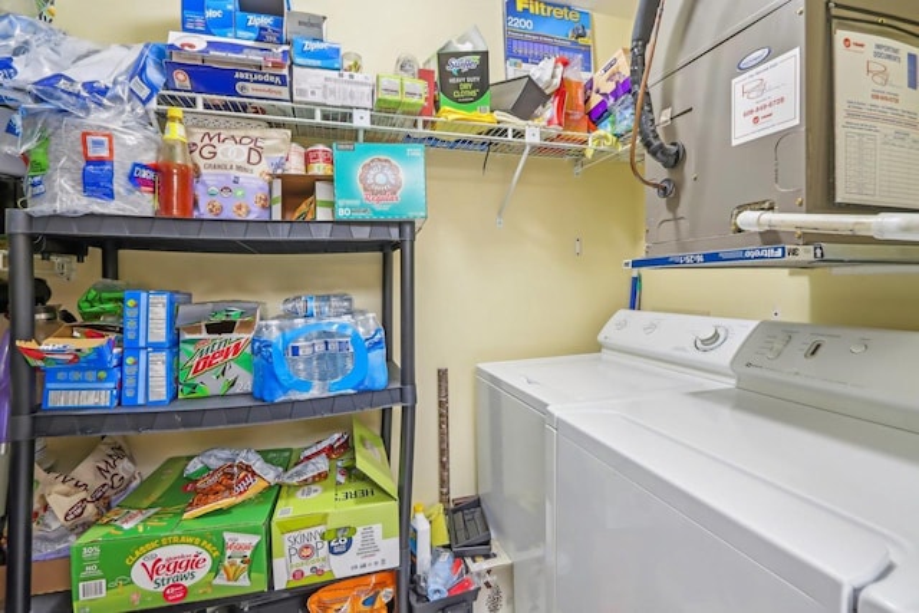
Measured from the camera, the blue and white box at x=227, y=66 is 1218 mm away.
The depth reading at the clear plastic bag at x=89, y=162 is 1088 mm.
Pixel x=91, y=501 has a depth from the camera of 1207 mm.
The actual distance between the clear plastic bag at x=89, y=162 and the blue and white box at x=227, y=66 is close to 383 mm.
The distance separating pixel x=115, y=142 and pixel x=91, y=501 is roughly 846 mm.
